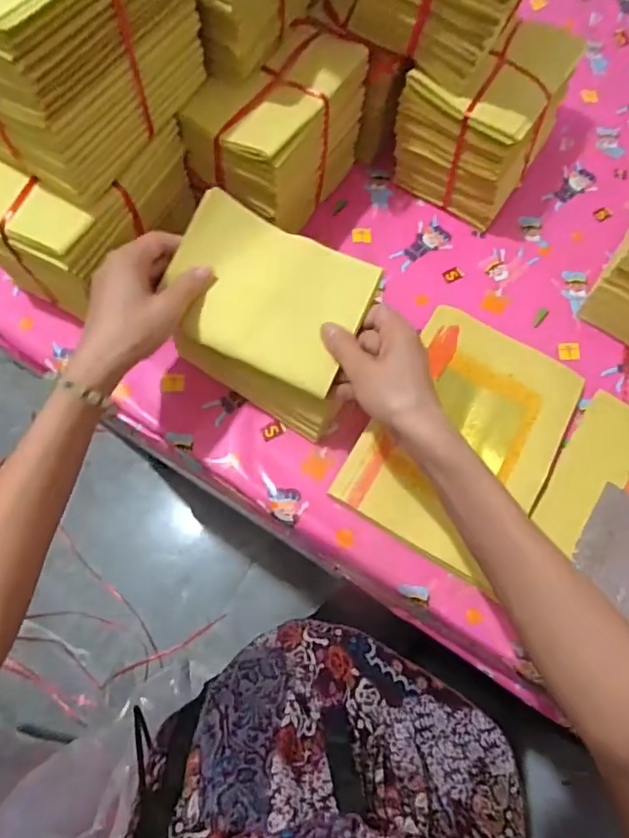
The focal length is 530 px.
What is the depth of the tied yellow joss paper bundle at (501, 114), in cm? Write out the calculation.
Edge pixels: (530, 20), (436, 206)
Physical size ≈ 22.4 cm
Apparent size = √((530 - 436)² + (206 - 20)²) = 208 px
Distance = focal length · physical size / apparent size = 530 · 22.4 / 208 = 57.1 cm
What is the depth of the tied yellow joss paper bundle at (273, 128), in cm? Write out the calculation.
Edge pixels: (331, 33), (243, 204)
Physical size ≈ 19.3 cm
Apparent size = √((331 - 243)² + (204 - 33)²) = 192 px
Distance = focal length · physical size / apparent size = 530 · 19.3 / 192 = 53.3 cm
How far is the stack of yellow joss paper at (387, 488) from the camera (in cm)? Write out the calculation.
Edge pixels: (532, 347), (413, 549)
Physical size ≈ 22.0 cm
Apparent size = √((532 - 413)² + (549 - 347)²) = 234 px
Distance = focal length · physical size / apparent size = 530 · 22.0 / 234 = 49.8 cm
